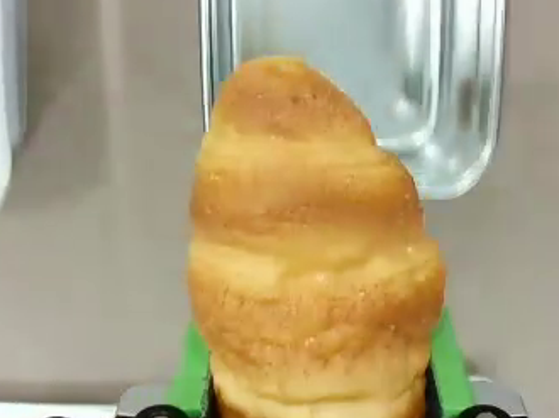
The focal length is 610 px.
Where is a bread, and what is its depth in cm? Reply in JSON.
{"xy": [314, 261], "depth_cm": 10.2}
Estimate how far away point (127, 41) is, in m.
0.284
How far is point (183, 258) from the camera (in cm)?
31.6
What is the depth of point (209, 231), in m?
0.108
